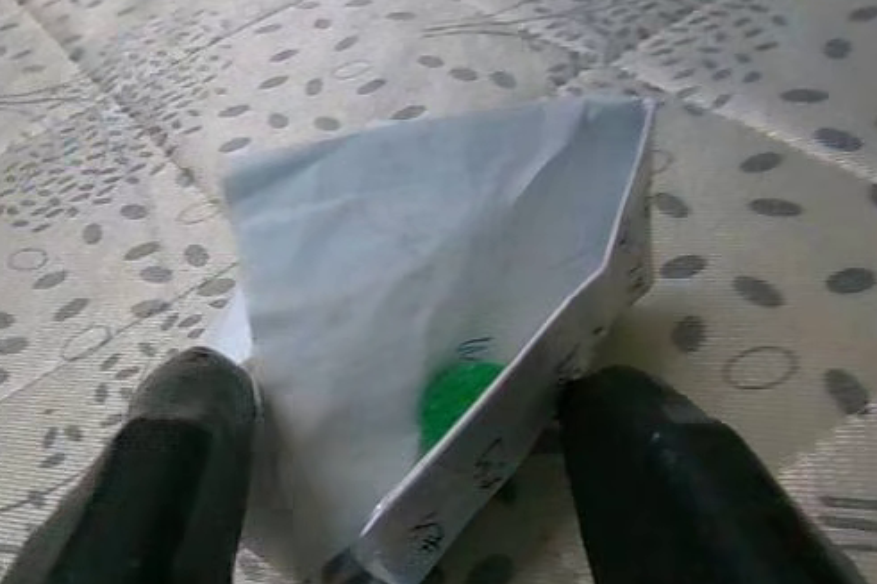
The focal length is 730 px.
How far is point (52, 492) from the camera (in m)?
0.124
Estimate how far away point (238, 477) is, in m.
0.091
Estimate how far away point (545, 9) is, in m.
0.191
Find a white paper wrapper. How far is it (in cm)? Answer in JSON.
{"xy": [411, 249], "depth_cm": 11.0}
